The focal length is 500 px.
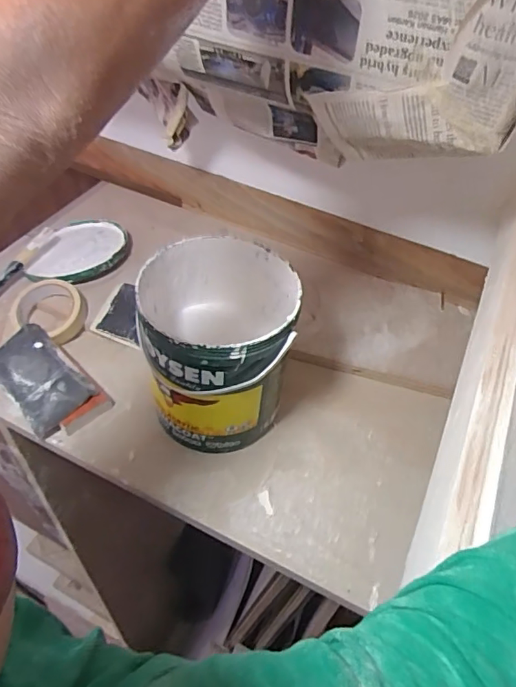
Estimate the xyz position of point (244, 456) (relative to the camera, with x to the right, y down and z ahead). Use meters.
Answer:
(-0.017, 0.138, 0.610)

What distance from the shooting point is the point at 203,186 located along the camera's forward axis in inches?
33.89

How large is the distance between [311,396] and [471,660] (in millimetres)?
515

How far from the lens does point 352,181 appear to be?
29.72 inches

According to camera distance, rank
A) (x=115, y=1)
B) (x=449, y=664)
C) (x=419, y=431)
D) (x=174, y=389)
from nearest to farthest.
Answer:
(x=449, y=664) → (x=115, y=1) → (x=174, y=389) → (x=419, y=431)

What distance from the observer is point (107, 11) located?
228 millimetres

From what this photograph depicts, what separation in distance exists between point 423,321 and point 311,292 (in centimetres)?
17.5

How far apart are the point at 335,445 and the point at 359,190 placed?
388 millimetres

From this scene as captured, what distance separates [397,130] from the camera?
1.394 ft

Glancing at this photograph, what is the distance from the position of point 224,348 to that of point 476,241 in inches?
18.19

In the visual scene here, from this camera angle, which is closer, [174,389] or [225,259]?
[174,389]

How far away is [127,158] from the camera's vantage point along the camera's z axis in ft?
2.863

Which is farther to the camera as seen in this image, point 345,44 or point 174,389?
point 174,389

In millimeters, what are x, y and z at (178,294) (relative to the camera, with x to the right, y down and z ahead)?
(-96, -60, 608)

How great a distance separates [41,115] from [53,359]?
0.452 meters

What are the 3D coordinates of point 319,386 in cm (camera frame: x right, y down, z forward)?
(8.4, 5.9, 68.5)

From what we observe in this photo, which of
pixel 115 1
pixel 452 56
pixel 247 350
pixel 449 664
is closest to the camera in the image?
pixel 449 664

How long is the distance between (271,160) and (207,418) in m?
0.435

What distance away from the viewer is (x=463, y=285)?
2.526 feet

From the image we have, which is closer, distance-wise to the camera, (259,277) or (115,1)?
(115,1)

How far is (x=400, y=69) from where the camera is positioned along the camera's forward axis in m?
0.386

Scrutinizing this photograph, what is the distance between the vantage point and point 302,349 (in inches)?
27.25

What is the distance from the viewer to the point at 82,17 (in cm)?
22.3
